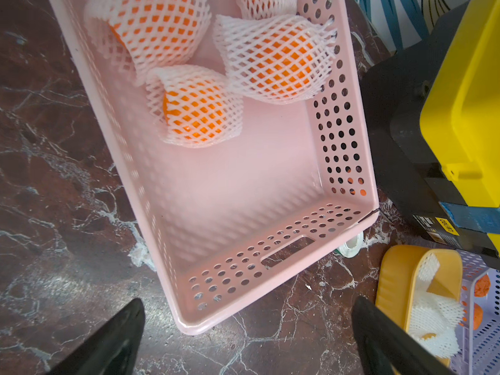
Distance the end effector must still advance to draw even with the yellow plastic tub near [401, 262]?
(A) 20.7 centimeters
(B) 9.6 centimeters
(A)

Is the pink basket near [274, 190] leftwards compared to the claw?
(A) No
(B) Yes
(A)

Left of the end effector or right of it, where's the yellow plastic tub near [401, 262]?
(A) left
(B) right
(B)

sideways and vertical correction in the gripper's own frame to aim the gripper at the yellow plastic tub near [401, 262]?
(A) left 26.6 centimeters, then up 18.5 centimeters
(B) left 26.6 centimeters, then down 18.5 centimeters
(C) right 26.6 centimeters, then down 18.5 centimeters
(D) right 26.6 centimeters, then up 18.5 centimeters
(C)

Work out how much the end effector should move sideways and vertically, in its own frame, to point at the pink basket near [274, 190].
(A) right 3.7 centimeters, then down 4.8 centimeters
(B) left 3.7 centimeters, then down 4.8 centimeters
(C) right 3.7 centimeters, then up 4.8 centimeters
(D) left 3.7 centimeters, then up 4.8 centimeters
(A)

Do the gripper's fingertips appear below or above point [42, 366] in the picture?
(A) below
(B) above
(B)

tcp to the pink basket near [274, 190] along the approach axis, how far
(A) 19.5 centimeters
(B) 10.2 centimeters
(A)

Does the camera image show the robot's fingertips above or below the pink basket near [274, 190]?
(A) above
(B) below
(B)

